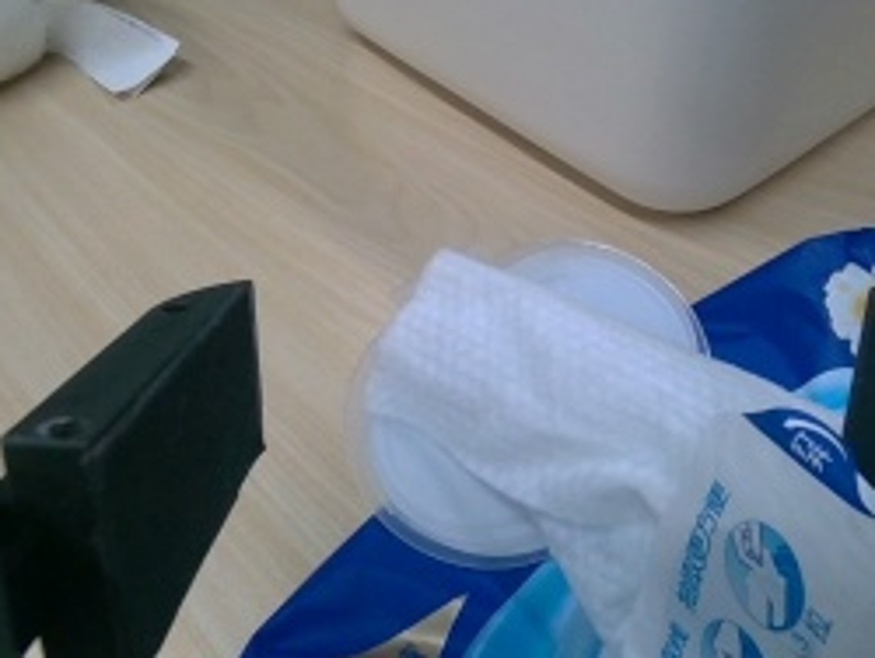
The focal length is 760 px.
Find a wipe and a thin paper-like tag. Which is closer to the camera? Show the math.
Wipe: at (740, 572), depth ≈ 11.6 cm
Thin paper-like tag: at (120, 50), depth ≈ 37.8 cm
Comparison: 11.6 < 37.8
Closer: wipe
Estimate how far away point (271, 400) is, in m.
0.227
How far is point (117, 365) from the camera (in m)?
0.075
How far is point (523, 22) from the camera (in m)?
0.265
